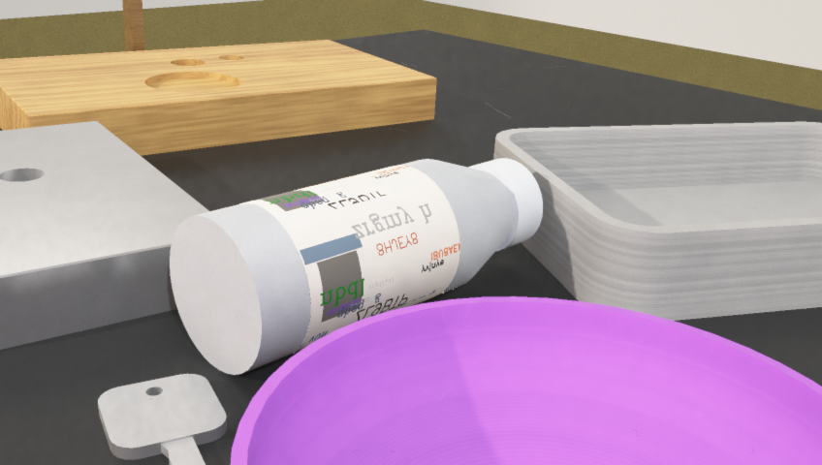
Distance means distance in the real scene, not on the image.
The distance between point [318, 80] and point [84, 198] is 19.0 cm.
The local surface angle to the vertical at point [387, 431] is 55°.
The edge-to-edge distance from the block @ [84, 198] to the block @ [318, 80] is 1.1 cm.
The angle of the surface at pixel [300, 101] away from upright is 0°.
